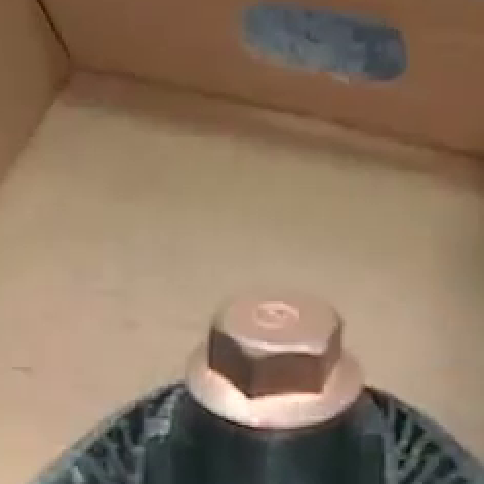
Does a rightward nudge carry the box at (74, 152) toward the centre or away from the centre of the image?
Toward the centre
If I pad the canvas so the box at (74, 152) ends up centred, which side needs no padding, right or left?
Right
